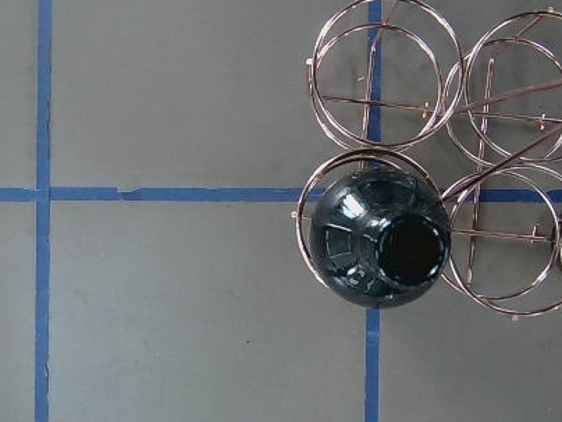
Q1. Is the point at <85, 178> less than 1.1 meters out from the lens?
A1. Yes

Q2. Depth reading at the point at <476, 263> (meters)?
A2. About 0.465 meters

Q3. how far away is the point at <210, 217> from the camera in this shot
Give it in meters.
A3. About 0.478 meters

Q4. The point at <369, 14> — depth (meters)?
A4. About 0.470 meters

